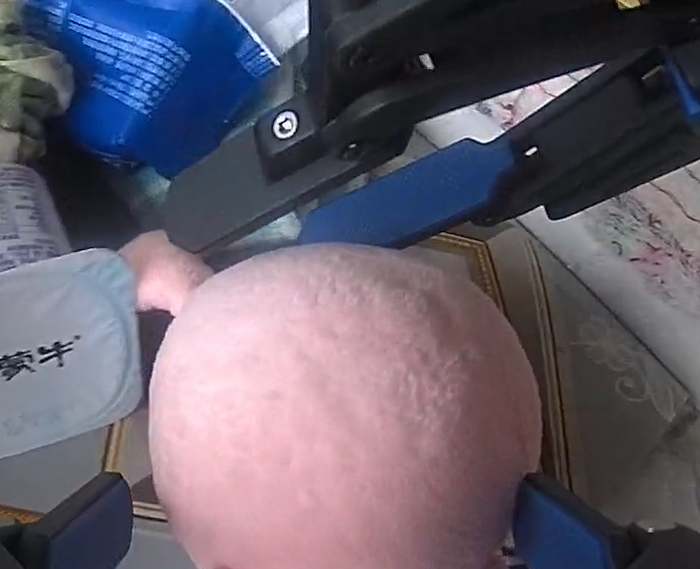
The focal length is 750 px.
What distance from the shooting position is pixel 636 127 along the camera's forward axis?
161 mm

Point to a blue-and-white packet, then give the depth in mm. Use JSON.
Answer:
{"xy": [137, 31], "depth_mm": 213}

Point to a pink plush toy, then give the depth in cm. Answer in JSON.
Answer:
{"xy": [347, 410], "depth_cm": 11.6}

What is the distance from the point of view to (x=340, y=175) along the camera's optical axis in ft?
0.43

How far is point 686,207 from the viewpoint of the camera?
0.809ft

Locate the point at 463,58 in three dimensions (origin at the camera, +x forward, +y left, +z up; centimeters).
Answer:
(11.2, -1.8, 3.5)

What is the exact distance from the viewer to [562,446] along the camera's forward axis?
0.720ft

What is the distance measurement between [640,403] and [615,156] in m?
0.10

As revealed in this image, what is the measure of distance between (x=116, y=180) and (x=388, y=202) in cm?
10.3

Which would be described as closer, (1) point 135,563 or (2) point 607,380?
(1) point 135,563

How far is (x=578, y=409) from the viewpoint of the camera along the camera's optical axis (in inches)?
9.00

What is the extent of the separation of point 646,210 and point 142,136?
6.82 inches

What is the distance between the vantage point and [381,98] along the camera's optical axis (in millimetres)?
116

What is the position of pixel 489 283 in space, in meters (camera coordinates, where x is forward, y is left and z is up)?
(0.252, -0.048, 0.000)

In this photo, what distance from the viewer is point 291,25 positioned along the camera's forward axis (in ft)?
0.76

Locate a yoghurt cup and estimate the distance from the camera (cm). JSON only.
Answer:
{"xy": [8, 350], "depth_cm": 15.8}

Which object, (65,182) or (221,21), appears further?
(65,182)

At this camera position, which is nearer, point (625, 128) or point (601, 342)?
point (625, 128)

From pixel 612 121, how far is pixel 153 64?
5.11 inches

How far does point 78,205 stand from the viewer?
0.24 m
